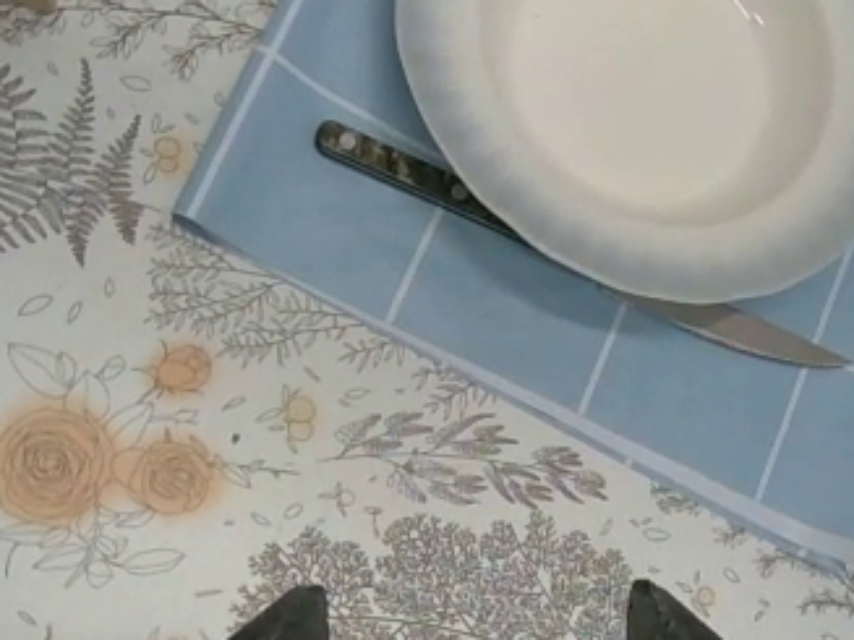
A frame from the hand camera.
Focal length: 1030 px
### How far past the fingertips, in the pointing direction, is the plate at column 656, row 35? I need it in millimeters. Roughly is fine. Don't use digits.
Three hundred twenty-six millimetres

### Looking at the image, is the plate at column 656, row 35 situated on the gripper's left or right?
Right

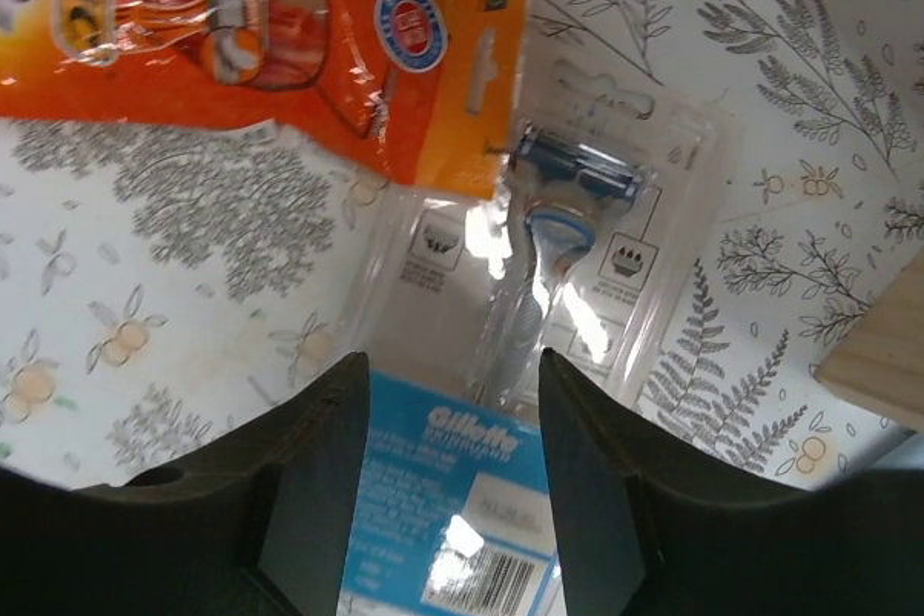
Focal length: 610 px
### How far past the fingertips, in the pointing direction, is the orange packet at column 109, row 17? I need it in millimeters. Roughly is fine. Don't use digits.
Seventy-four millimetres

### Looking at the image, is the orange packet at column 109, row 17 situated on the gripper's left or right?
Left

